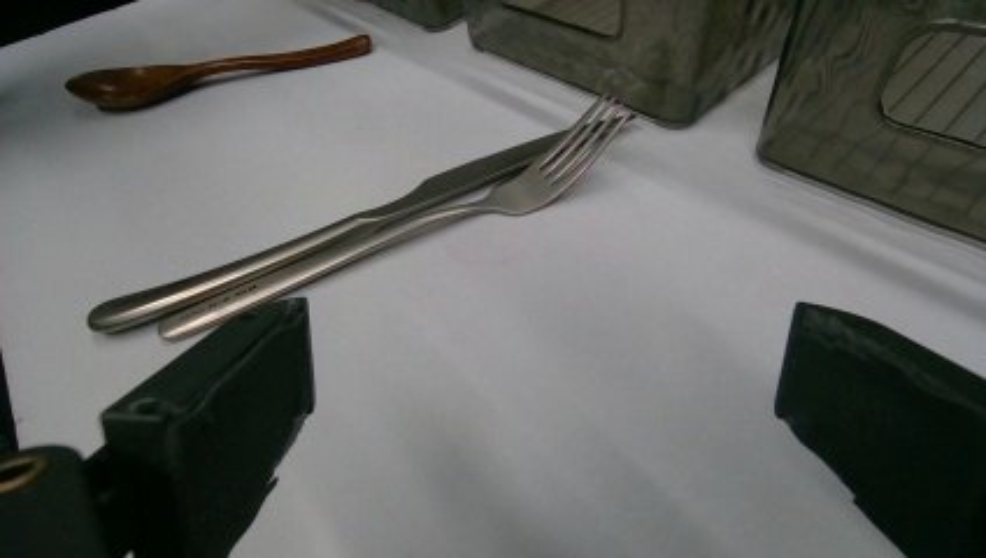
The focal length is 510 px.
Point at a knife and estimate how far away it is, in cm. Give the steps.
Position in the image: (143, 308)
Edges: (89, 326), (543, 152)
Span in the image = sqrt((543 - 89)^2 + (326 - 152)^2) = 486 px
Actual span ≈ 18.8 cm
Depth = focal length * actual span / span in the image = 510 * 18.8 / 486 = 19.7 cm
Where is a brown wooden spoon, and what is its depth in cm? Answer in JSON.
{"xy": [122, 87], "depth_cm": 30.0}
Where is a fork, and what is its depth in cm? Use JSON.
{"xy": [524, 194], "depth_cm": 20.2}
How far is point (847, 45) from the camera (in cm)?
15.6
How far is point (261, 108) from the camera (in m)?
0.290
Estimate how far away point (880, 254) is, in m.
0.160
